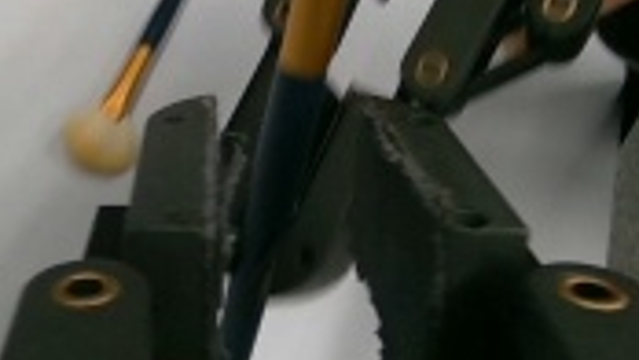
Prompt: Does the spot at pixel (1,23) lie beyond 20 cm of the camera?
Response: yes

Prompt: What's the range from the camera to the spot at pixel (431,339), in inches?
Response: 3.1 in

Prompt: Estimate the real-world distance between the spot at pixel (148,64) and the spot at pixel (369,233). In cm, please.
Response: 21.8 cm

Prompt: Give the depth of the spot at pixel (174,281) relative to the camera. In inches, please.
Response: 2.9 in

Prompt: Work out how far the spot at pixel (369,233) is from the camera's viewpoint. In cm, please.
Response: 9.7 cm

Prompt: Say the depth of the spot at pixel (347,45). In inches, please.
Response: 13.3 in

